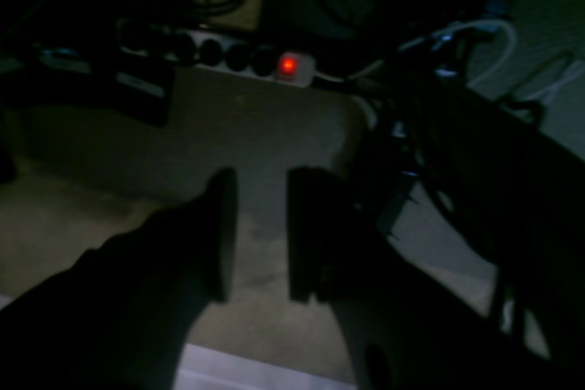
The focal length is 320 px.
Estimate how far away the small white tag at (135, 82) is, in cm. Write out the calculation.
True size ≈ 8.5 cm
Edge pixels: (116, 75), (164, 93)
Apparent size = sqrt((164 - 116)^2 + (93 - 75)^2) = 51 px
Distance from the camera = focal length * true size / apparent size = 320 * 8.5 / 51 = 53.3 cm
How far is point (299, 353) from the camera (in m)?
0.944
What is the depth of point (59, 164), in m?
0.682
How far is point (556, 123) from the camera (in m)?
0.512
